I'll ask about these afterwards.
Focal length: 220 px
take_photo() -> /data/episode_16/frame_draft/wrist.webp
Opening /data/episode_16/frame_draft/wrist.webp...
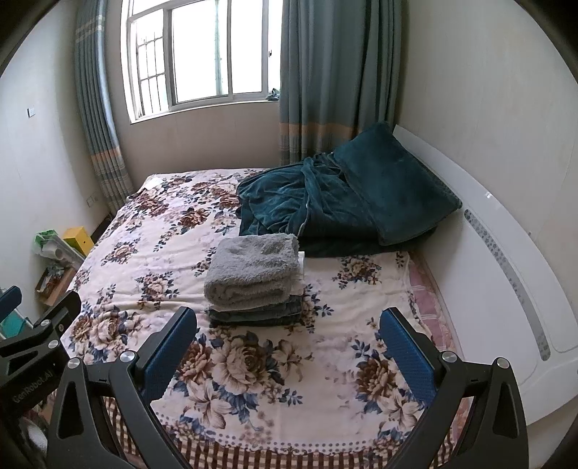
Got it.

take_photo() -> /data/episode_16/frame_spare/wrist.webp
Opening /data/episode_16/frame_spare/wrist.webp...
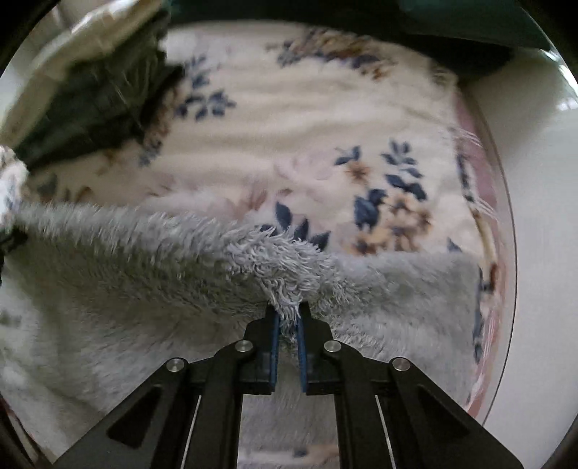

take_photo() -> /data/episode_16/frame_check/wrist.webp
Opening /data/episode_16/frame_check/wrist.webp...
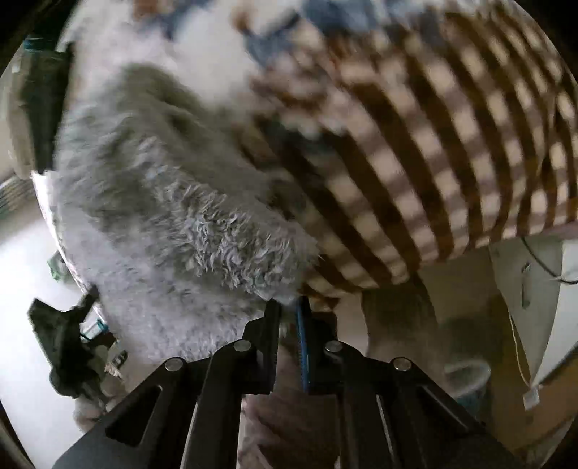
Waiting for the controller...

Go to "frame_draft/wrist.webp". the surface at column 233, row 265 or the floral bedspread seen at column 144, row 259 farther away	The floral bedspread seen at column 144, row 259
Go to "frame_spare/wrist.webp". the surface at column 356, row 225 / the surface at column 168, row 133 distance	0.7 ft
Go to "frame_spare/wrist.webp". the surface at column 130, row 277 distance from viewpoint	0.4 ft
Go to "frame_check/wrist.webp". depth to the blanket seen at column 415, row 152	0.3 ft
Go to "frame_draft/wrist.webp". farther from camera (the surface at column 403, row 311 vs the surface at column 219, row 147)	The surface at column 219, row 147
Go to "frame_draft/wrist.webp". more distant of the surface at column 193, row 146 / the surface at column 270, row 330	The surface at column 193, row 146
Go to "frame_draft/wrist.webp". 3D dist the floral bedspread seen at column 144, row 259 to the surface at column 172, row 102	5.0 ft
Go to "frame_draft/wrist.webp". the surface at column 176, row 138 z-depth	5.4 ft
